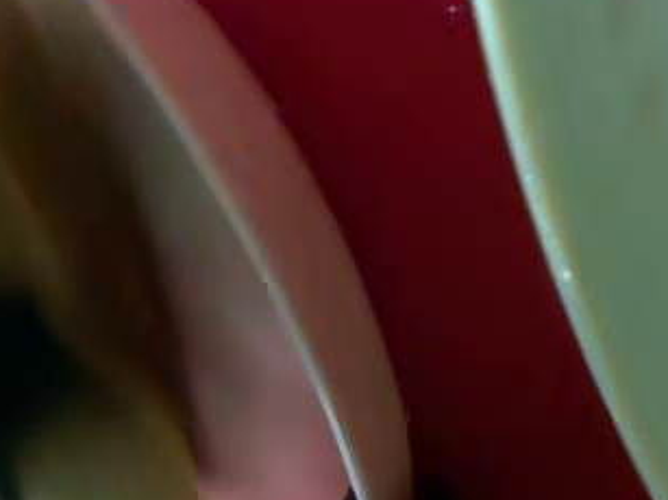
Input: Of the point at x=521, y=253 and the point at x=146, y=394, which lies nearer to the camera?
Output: The point at x=521, y=253.
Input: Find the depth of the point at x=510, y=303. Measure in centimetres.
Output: ~7.6 cm.
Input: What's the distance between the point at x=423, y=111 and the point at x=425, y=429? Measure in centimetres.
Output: ~4.1 cm.
